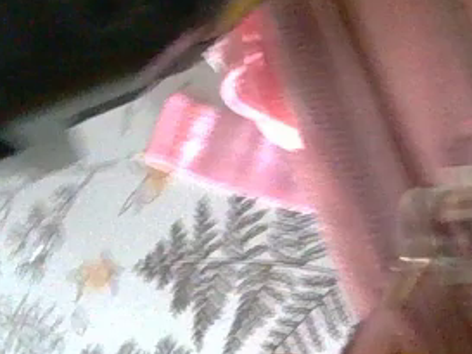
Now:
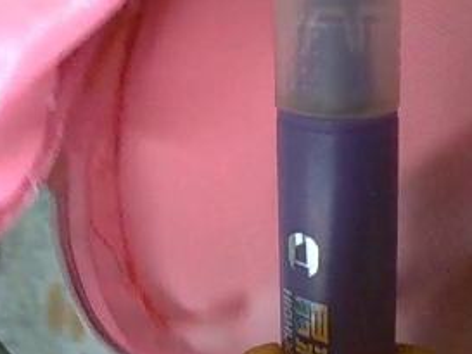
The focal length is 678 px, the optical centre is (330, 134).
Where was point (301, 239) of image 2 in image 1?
moved
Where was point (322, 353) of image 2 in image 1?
moved
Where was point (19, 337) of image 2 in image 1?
out of view
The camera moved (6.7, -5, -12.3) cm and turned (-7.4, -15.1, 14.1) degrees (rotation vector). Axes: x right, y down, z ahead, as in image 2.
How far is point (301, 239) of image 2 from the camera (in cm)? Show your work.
Match in image 1: it moved, so can't triangulate
Depth by eye ~ 8.2 cm
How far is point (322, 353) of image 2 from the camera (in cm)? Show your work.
Match in image 1: it moved, so can't triangulate
Depth by eye ~ 8.2 cm
